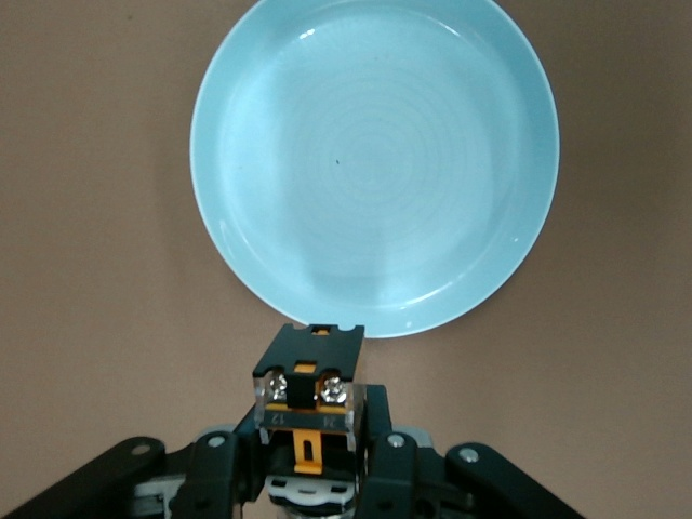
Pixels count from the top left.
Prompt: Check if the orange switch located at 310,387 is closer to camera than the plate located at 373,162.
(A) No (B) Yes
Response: B

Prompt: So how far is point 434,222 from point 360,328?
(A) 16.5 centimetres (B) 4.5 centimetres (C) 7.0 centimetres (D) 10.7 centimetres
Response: D

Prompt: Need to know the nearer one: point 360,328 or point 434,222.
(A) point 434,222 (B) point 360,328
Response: B

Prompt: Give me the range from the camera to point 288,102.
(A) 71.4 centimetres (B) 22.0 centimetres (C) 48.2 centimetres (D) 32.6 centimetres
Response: B

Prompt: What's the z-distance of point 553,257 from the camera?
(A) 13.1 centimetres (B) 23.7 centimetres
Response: B

